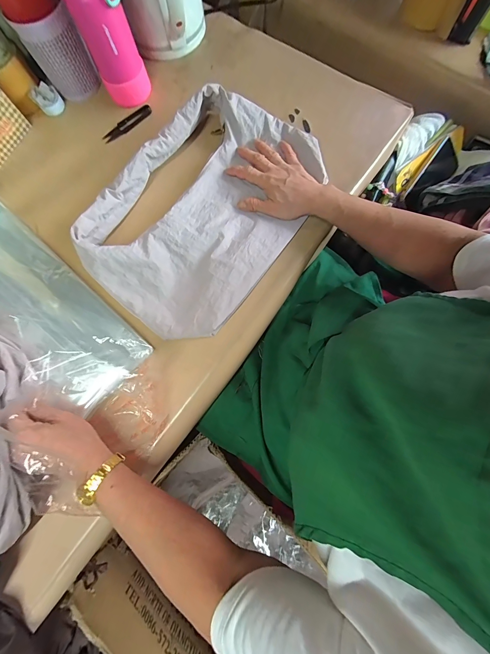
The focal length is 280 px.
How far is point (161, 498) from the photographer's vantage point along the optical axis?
337 mm

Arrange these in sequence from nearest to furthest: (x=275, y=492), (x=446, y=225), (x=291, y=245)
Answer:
(x=446, y=225) → (x=275, y=492) → (x=291, y=245)

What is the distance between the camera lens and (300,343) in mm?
445

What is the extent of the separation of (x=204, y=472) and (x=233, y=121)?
935 millimetres

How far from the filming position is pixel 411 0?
54.8cm

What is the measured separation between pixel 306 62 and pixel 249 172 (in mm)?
280

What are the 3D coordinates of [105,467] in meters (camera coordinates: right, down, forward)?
(-0.166, 0.167, 0.336)

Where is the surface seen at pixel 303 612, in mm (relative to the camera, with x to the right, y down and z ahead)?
(44, 214, 212)

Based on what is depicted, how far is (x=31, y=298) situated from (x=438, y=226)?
590 millimetres

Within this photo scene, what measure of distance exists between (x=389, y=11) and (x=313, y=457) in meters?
0.874

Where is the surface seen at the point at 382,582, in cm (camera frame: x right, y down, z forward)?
(9.0, 16.8, 18.6)

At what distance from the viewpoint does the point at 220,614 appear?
0.262 m

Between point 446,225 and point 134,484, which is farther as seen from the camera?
point 446,225

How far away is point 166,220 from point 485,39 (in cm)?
73.6

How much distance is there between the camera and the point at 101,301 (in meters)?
0.443

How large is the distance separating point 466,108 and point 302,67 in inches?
13.38

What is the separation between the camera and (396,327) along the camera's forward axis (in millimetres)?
264

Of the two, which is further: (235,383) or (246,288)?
(235,383)

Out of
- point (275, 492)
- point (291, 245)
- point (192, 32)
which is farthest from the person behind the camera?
point (192, 32)

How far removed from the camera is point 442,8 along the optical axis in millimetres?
545

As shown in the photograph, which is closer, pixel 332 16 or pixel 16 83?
pixel 16 83

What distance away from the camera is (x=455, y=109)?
0.570 m

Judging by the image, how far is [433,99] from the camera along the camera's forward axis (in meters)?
0.567
